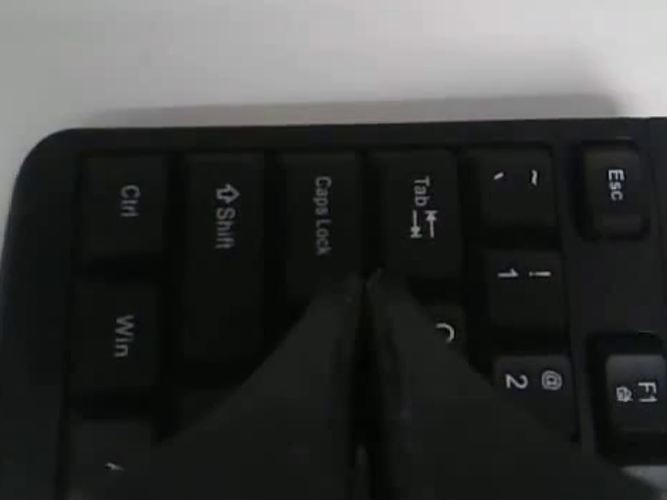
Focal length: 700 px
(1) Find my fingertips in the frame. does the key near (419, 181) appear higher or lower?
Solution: higher
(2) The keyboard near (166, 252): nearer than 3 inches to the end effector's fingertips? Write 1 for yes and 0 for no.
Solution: 1
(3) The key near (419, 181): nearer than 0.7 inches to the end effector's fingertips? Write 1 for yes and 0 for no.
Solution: 0
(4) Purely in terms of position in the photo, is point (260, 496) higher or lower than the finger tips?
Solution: lower
